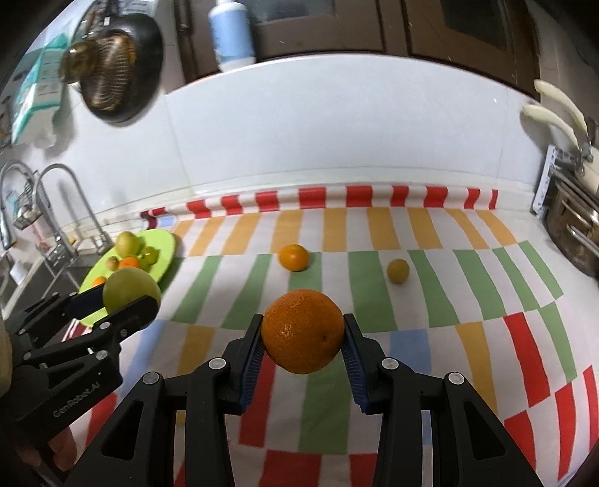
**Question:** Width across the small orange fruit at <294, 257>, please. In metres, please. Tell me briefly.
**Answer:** Maybe 0.036 m.

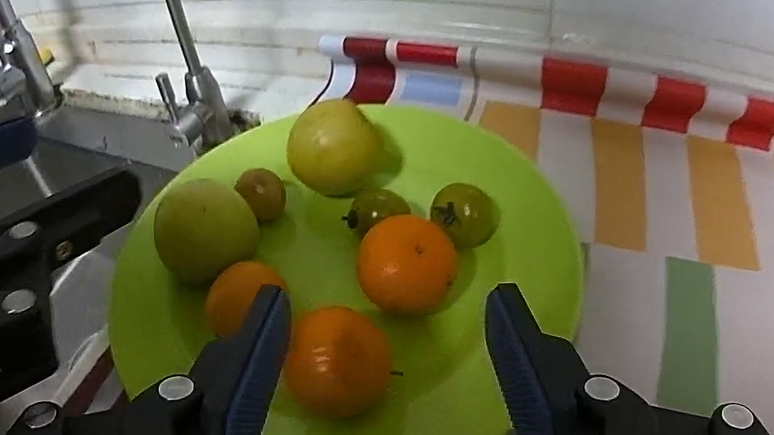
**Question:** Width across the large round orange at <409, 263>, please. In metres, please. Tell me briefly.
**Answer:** Maybe 0.040 m.

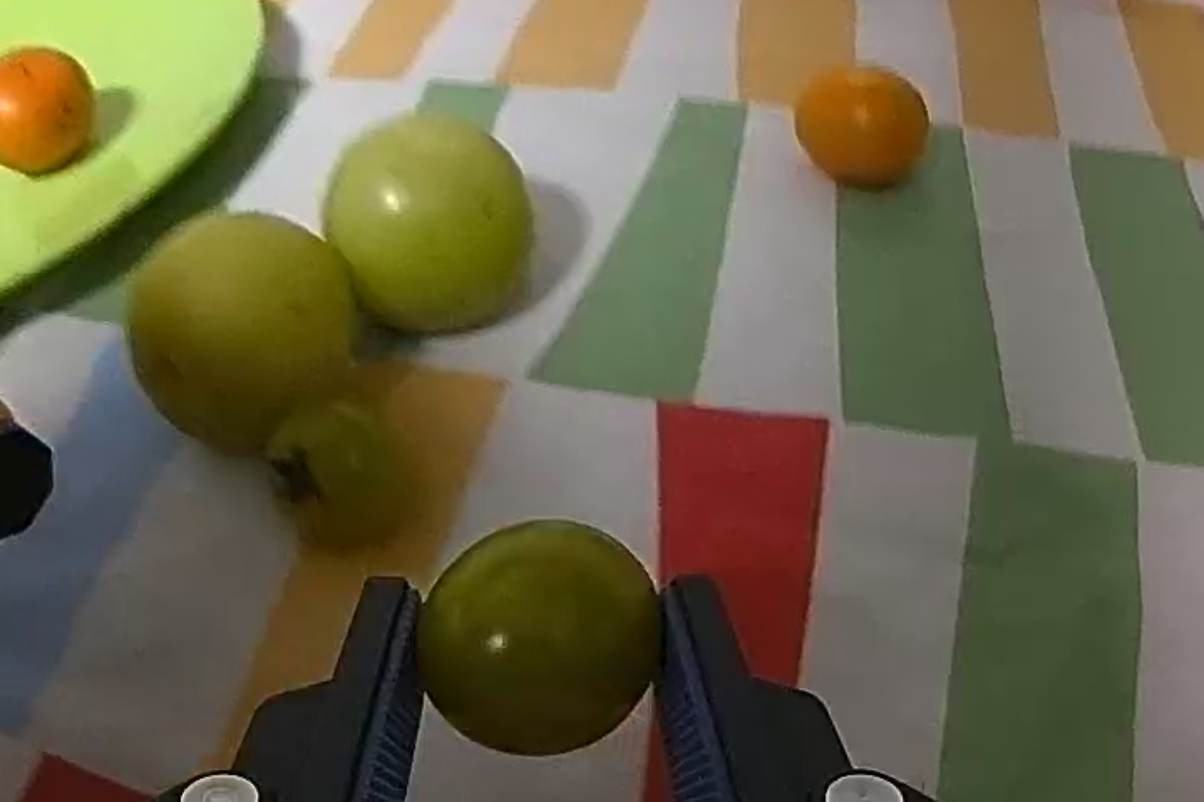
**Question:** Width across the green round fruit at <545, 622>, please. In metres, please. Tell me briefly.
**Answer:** Maybe 0.027 m.

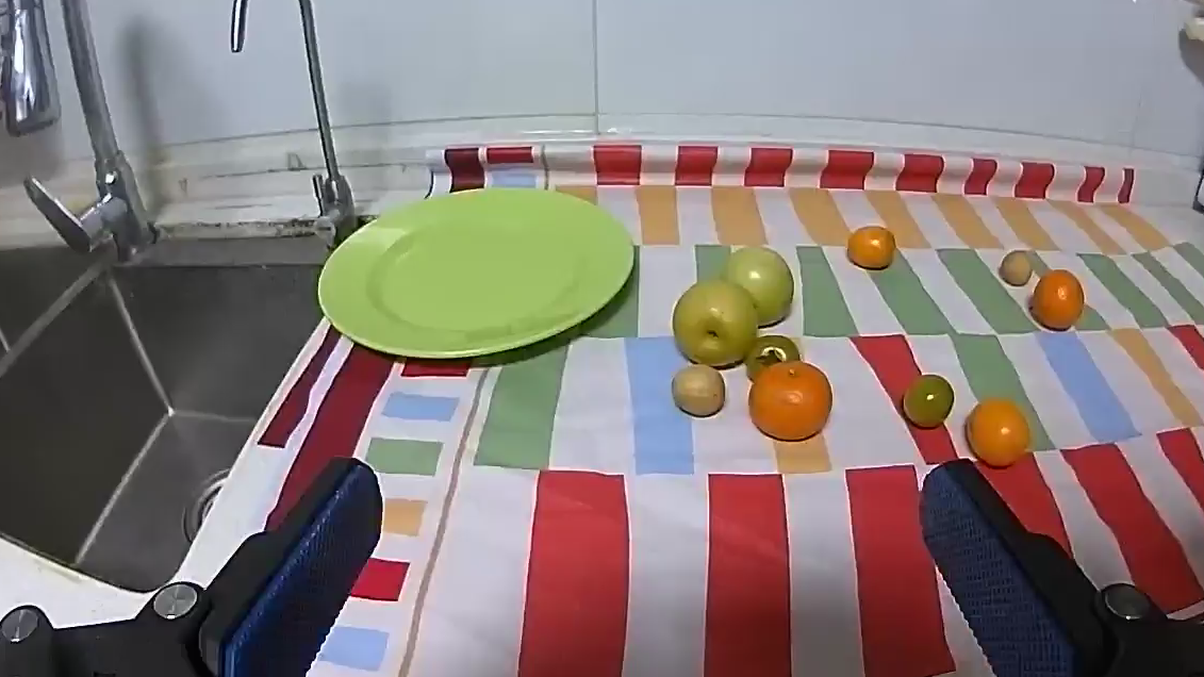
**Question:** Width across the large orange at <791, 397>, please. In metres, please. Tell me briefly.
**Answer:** Maybe 0.042 m.

